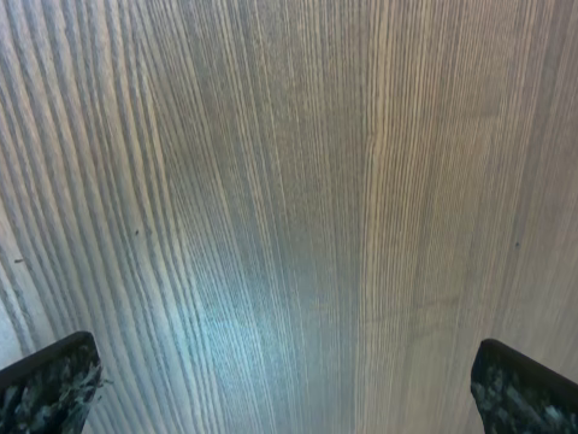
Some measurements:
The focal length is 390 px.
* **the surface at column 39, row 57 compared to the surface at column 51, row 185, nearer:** the surface at column 39, row 57
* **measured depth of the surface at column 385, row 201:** 27 cm
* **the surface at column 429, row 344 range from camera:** 37 cm
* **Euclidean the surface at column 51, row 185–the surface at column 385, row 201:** 20 cm
